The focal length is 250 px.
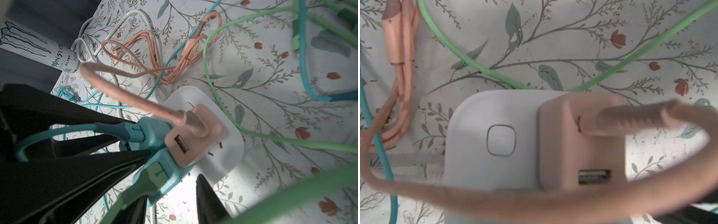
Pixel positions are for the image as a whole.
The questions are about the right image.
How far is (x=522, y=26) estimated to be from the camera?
16.9 cm

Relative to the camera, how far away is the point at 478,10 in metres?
0.164

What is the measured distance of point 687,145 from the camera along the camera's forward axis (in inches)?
7.43

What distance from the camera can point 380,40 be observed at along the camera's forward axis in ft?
0.493

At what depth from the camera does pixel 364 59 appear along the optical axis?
148mm

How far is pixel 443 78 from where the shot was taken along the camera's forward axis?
157 mm

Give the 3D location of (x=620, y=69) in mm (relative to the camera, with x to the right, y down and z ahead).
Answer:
(55, -27, 181)

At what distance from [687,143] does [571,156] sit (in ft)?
0.445

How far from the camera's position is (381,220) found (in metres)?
0.144

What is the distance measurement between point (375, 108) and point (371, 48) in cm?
3.6

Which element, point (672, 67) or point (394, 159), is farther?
point (672, 67)

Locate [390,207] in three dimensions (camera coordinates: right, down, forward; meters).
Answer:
(-0.093, 0.056, 0.144)

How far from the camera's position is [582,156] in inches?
3.60

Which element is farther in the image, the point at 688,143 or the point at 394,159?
the point at 688,143

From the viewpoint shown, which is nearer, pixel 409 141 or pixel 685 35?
pixel 409 141

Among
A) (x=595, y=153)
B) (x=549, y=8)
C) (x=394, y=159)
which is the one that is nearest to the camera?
(x=595, y=153)

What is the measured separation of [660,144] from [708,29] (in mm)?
86

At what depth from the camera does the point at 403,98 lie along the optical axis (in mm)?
135

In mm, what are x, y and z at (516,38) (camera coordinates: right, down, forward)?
(-15, -45, 168)

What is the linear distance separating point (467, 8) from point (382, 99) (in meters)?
0.077

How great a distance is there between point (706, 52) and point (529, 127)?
0.150 metres

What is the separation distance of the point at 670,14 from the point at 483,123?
0.508 feet

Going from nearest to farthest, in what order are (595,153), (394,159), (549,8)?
1. (595,153)
2. (394,159)
3. (549,8)
